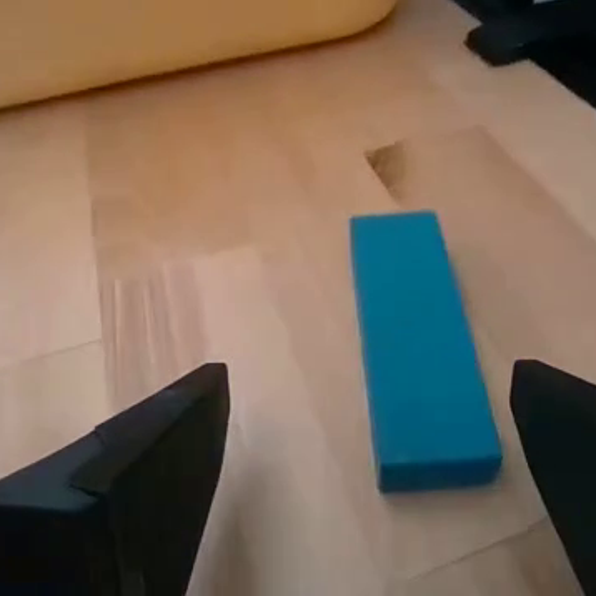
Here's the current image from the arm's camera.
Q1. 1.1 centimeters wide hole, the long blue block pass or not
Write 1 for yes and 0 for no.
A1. 0

